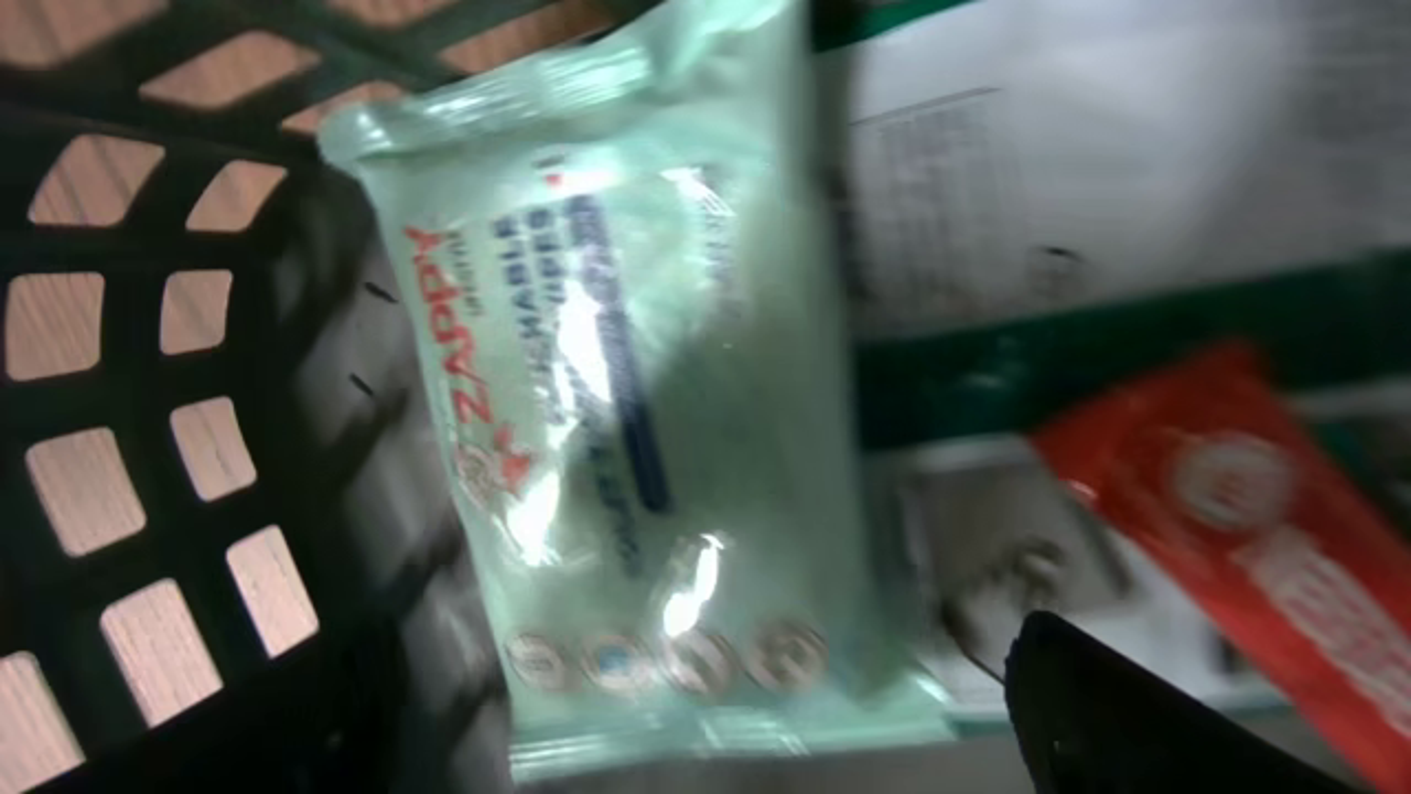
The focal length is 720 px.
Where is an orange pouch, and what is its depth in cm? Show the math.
Location: (1187, 459)
Edges: (1214, 620), (1350, 485)
Apparent size = sqrt((1350 - 1214)**2 + (620 - 485)**2) = 192 px
Actual size ~ 3.0 cm
Depth = focal length * actual size / apparent size = 720 * 3.0 / 192 = 11.2 cm
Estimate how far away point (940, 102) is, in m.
0.11
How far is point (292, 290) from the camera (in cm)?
14.9
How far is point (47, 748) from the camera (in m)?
0.11
